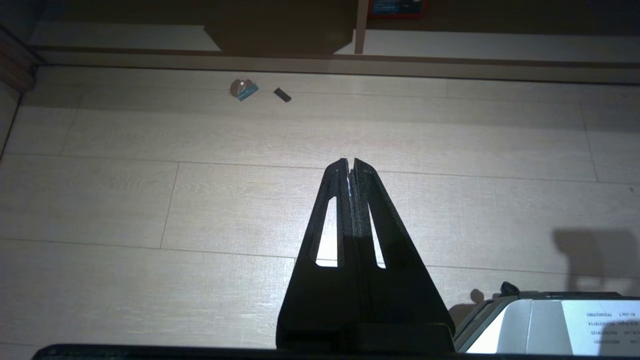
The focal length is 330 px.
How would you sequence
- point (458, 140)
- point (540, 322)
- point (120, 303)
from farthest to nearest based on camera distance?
point (458, 140), point (120, 303), point (540, 322)

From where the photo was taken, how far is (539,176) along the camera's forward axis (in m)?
0.701

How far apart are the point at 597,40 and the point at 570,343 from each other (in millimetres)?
686

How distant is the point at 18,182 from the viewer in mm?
732

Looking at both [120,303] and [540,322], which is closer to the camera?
[540,322]

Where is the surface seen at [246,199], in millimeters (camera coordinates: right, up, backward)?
(-163, -37, -703)

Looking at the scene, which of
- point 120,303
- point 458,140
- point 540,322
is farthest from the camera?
point 458,140

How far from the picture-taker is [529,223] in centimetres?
66.9

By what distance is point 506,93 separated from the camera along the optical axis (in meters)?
0.768

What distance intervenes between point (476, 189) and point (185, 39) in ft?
2.434

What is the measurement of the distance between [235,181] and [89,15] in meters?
0.557

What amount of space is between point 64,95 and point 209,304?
0.642m

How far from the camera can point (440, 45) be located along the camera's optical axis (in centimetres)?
72.9

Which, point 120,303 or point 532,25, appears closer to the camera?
point 120,303

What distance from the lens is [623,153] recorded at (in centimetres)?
71.3

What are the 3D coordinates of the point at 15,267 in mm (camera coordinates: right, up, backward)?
(-639, -179, -671)

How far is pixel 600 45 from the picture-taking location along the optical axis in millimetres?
715

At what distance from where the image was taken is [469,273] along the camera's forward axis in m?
0.641

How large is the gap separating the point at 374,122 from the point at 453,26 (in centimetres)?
28.4

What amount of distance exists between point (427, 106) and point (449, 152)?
0.123 m

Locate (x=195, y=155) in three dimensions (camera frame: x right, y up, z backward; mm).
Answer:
(-289, 62, -739)

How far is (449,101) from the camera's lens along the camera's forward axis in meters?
0.765

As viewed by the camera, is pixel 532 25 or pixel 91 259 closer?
pixel 91 259
